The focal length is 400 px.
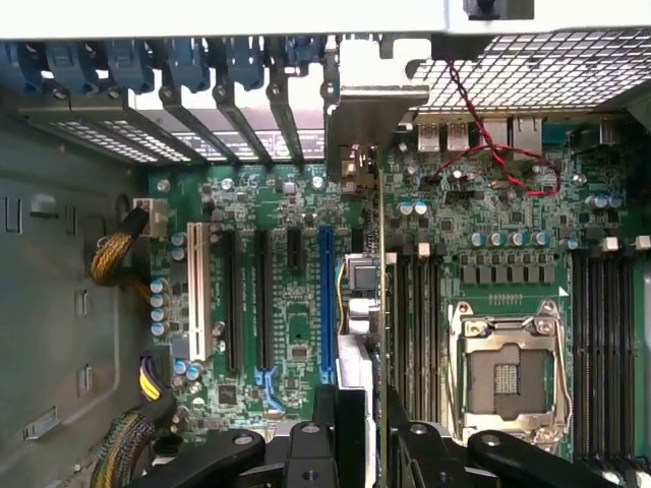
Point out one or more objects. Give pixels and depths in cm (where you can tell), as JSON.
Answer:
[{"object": "open CPU socket", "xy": [505, 377], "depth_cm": 26.0}, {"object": "gpu", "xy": [368, 281]}, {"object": "green motherboard", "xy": [295, 346], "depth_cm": 26.1}]

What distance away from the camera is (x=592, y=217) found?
0.849ft

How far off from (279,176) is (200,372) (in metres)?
0.137

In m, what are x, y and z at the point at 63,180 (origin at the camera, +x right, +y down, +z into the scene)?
(-0.124, -0.033, 0.189)

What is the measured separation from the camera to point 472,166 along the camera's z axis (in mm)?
258

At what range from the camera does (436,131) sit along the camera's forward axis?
0.243 metres

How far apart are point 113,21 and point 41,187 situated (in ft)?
0.329

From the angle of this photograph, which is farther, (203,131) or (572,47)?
(203,131)

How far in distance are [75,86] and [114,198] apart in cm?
10.3

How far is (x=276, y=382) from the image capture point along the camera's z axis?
261mm

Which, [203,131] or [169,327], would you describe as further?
[169,327]

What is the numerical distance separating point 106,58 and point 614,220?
0.296m

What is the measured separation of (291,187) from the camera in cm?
25.9

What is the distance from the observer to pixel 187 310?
0.855 feet

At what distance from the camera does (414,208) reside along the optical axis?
25.4 cm

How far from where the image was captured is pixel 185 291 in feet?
0.856

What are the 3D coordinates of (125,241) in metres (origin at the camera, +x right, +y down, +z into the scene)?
(-0.098, -0.004, 0.195)

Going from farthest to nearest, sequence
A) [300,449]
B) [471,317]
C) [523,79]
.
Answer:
[471,317]
[523,79]
[300,449]
